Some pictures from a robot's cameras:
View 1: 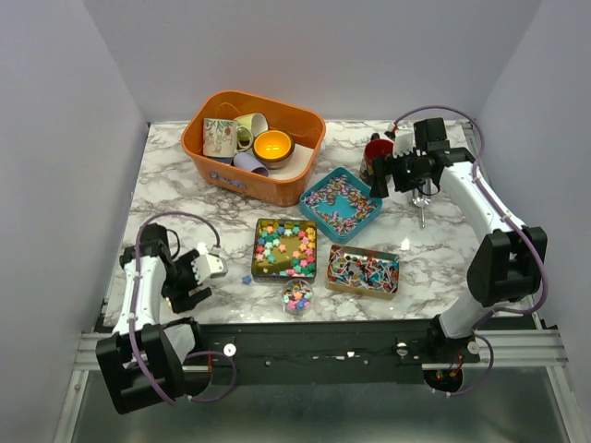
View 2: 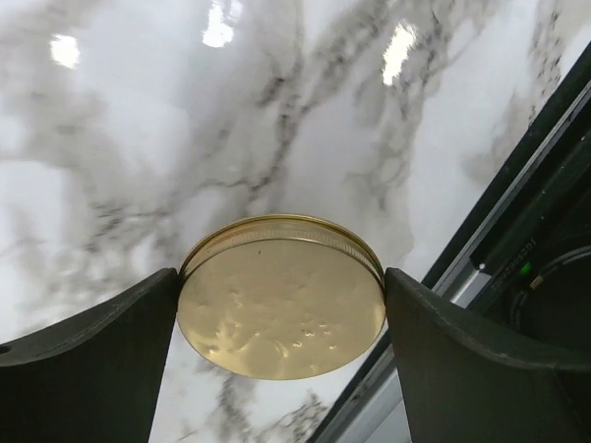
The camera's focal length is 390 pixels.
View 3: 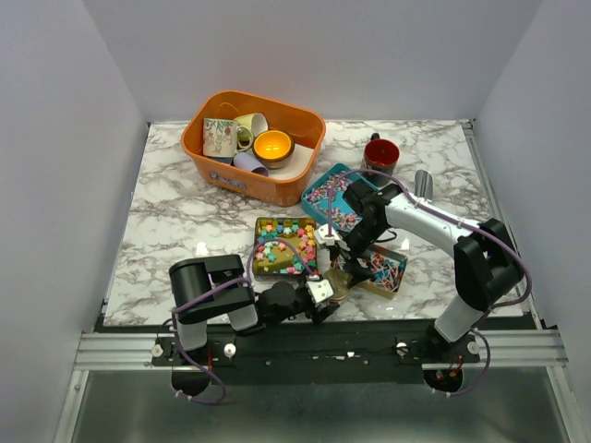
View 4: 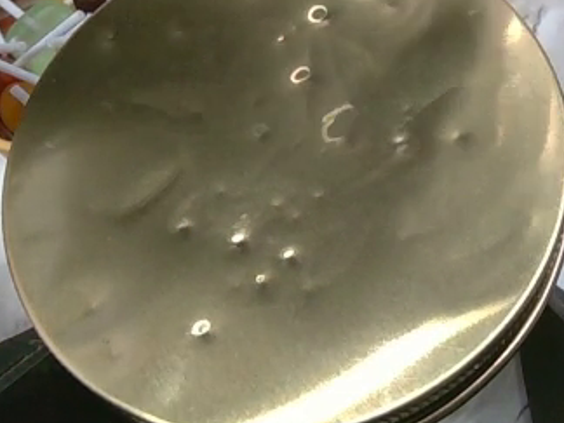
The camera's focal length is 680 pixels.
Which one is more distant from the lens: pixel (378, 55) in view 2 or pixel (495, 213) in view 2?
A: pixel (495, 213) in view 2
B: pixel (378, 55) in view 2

A

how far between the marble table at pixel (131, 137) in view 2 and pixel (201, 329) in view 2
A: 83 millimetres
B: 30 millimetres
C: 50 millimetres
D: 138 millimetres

A

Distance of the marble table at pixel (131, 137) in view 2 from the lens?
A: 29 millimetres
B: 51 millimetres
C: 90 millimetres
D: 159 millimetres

D

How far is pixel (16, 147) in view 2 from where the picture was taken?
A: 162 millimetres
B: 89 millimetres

A

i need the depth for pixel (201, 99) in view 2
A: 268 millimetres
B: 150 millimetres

B

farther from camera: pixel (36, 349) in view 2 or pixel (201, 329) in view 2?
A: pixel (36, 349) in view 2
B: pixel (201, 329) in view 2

B

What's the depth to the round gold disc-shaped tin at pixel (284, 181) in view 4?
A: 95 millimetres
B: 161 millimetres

A

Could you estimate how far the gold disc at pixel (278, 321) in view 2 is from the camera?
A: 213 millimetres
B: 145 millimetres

B

